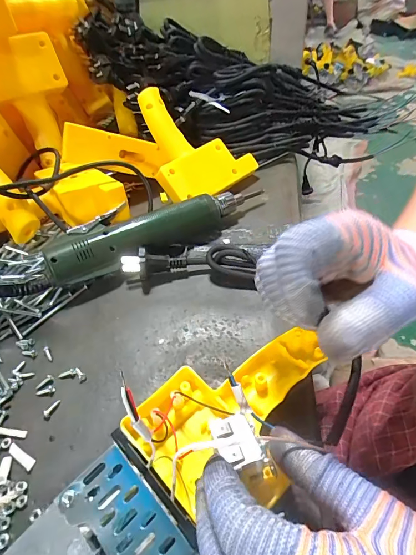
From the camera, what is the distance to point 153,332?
0.306 meters

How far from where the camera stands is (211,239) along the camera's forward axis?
0.393 metres

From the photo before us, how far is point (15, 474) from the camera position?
9.19 inches

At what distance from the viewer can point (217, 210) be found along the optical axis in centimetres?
38.8

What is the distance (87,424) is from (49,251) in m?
0.165

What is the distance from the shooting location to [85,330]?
0.316m

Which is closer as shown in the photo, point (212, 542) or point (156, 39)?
point (212, 542)

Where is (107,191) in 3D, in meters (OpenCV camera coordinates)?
(-0.106, -0.090, 0.366)

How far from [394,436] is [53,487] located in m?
0.272

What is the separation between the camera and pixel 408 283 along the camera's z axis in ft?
0.577

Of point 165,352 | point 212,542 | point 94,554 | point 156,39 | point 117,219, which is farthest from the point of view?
point 156,39

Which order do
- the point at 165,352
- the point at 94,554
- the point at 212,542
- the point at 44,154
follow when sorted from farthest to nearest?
the point at 44,154 → the point at 165,352 → the point at 94,554 → the point at 212,542

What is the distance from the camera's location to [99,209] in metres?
0.378

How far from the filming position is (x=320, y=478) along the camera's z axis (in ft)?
0.549

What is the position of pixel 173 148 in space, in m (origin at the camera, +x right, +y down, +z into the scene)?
(-0.044, -0.162, 0.436)

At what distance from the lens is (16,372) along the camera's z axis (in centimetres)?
28.8

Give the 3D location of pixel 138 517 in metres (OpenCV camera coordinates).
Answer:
(-0.038, 0.132, 0.191)

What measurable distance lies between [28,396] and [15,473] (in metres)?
0.057

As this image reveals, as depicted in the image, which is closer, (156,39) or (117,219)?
(117,219)

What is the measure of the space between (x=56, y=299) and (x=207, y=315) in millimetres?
149

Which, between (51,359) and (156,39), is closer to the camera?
(51,359)

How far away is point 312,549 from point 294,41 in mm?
706

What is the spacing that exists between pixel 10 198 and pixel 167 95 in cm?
26.0
